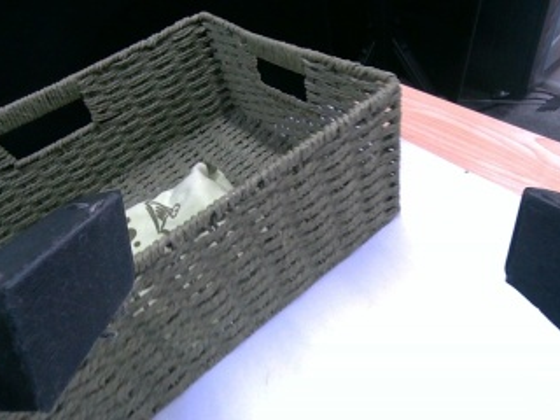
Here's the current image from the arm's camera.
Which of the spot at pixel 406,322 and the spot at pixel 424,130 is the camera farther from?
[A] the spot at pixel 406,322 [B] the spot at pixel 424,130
B
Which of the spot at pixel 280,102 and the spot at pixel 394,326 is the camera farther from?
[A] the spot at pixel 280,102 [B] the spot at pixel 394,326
A
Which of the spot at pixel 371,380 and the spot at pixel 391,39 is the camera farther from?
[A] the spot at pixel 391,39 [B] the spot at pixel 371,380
A
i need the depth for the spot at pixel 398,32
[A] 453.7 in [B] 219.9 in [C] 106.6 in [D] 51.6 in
D
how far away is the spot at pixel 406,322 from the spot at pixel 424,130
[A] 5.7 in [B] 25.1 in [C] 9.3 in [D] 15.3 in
C
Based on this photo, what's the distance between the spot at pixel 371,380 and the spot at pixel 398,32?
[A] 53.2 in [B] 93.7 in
A
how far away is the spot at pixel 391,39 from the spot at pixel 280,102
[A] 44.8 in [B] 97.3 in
A
